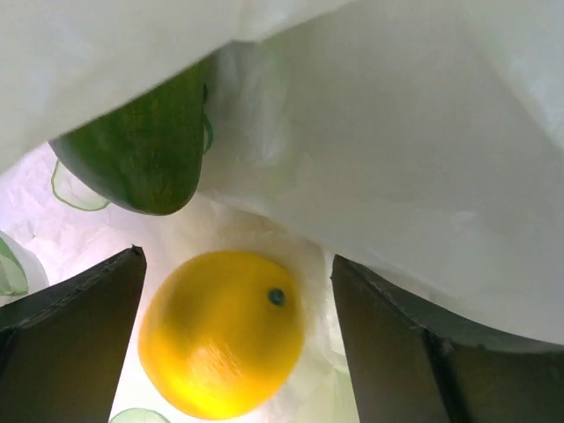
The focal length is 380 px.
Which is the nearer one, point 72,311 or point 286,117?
point 72,311

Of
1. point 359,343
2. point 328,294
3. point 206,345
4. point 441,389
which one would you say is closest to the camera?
point 441,389

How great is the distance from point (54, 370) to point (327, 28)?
0.111m

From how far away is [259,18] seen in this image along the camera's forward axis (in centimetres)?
11.5

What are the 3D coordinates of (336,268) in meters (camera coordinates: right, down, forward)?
(0.020, 0.021, 0.145)

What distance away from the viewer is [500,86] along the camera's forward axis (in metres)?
0.098

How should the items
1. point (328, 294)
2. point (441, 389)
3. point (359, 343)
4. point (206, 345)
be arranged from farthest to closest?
point (328, 294)
point (206, 345)
point (359, 343)
point (441, 389)

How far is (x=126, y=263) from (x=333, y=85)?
8.9 centimetres

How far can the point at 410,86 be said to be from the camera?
108mm

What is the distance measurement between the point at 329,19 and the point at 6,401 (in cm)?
11.6

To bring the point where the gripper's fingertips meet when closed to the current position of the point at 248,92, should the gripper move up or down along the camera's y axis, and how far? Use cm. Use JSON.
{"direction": "up", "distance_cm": 5.9}

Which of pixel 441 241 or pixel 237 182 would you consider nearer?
pixel 441 241

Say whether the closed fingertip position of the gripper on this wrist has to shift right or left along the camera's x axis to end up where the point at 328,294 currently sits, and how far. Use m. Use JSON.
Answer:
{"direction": "right", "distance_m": 0.037}

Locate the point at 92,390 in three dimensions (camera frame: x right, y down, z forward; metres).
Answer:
(-0.052, 0.049, 0.099)

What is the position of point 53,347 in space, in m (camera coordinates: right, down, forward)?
(-0.050, 0.030, 0.079)

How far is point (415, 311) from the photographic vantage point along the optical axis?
0.090 m

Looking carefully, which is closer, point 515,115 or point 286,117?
point 515,115

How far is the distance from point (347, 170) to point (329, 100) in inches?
0.95

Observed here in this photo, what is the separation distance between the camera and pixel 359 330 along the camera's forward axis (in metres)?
0.114

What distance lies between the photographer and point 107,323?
0.109 metres

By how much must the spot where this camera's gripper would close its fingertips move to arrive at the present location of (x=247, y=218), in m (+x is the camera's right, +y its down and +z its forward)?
(0.002, -0.016, 0.017)

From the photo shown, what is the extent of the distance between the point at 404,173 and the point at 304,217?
41mm

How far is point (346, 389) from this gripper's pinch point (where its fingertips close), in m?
0.092

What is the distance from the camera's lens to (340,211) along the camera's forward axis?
5.49 inches

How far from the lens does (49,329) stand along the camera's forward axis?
7.8 cm

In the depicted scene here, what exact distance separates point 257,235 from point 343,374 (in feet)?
0.267

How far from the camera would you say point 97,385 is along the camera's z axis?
0.335 ft
